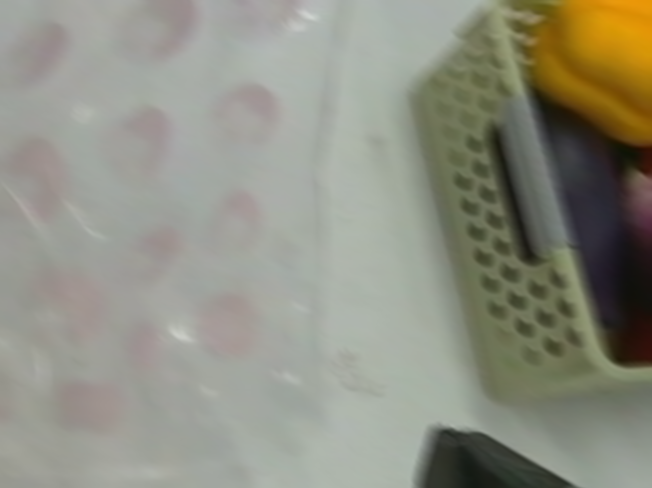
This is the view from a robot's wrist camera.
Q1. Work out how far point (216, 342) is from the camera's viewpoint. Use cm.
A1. 42.8

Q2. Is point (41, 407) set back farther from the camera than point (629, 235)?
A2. No.

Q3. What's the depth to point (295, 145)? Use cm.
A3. 50.1

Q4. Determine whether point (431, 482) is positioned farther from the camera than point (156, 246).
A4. No.

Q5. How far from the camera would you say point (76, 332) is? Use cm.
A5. 39.2

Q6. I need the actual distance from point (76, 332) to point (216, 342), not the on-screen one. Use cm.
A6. 6.7

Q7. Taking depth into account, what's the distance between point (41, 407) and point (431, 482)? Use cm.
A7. 26.4

